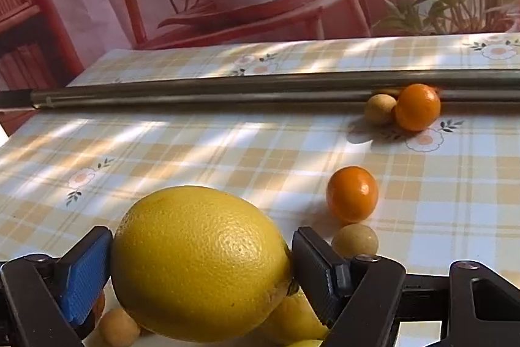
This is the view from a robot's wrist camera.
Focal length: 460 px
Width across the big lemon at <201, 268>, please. 0.050 m
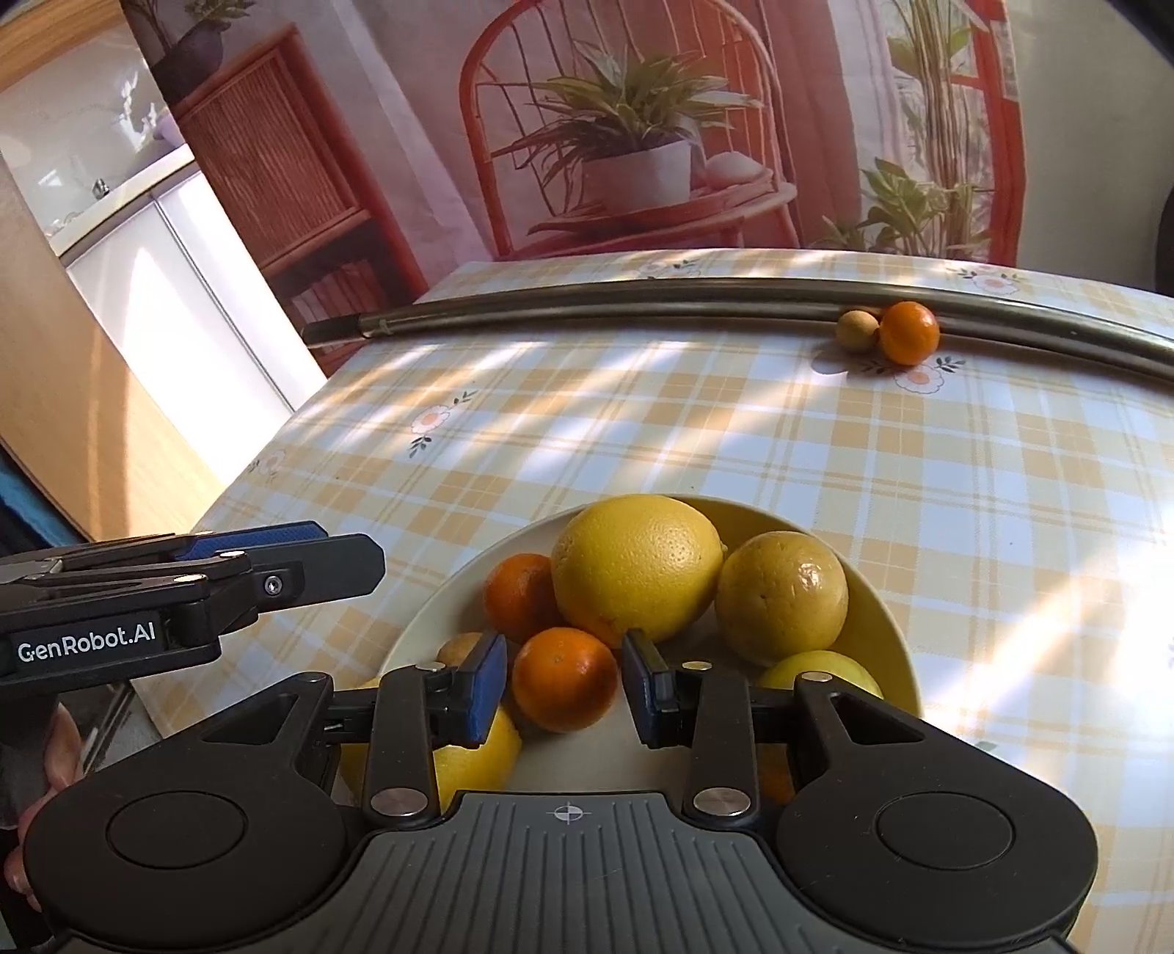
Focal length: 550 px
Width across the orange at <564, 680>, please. 0.028 m
